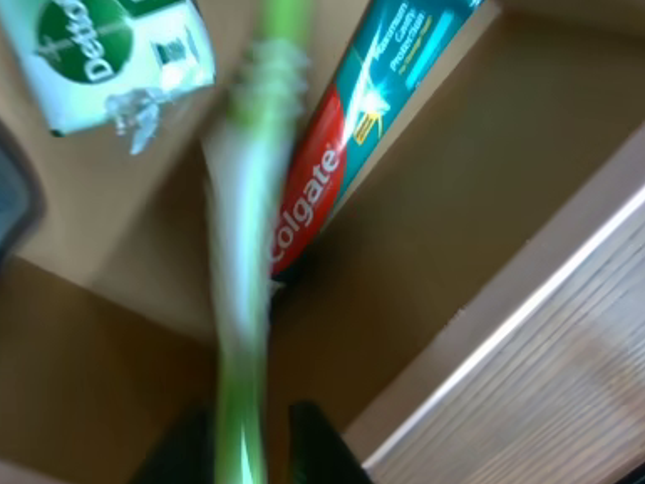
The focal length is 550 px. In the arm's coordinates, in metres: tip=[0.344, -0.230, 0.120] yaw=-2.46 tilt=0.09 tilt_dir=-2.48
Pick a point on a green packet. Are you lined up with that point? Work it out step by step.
Green packet: at (94, 24)
Going straight down, the gripper lands at: (226, 174)
Offset right in the picture ≈ -0.038 m
Offset up in the picture ≈ 0.055 m
Picture right, in the arm's axes = (cos(yaw), sin(yaw)) = (cos(-2.46), sin(-2.46)) = (-0.777, -0.630)
Picture up, in the arm's axes = (-sin(yaw), cos(yaw)) = (0.630, -0.777)
Move = offset right · picture right + offset up · picture up = -0.038 · (-0.777, -0.630) + 0.055 · (0.630, -0.777) = (0.064, -0.019) m
Target = tip + move = (0.344, -0.230) + (0.064, -0.019) = (0.408, -0.249) m
Length of the move = √(0.064² + (-0.019)²) = 0.067 m
Lined up (within 0.02 m)? 0.067 ≥ 0.02, so no
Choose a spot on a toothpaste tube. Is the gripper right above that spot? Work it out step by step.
Toothpaste tube: at (377, 108)
Going straight down, the gripper lands at: (226, 174)
Offset right in the picture ≈ 0.054 m
Offset up in the picture ≈ 0.024 m
Picture right, in the arm's axes = (cos(yaw), sin(yaw)) = (cos(-2.46), sin(-2.46)) = (-0.777, -0.630)
Picture up, in the arm's axes = (-sin(yaw), cos(yaw)) = (0.630, -0.777)
Move = offset right · picture right + offset up · picture up = 0.054 · (-0.777, -0.630) + 0.024 · (0.630, -0.777) = (-0.027, -0.053) m
Target = tip + move = (0.344, -0.230) + (-0.027, -0.053) = (0.317, -0.283) m
Length of the move = √((-0.027)² + (-0.053)²) = 0.059 m
Lined up (within 0.02 m)? 0.059 ≥ 0.02, so no
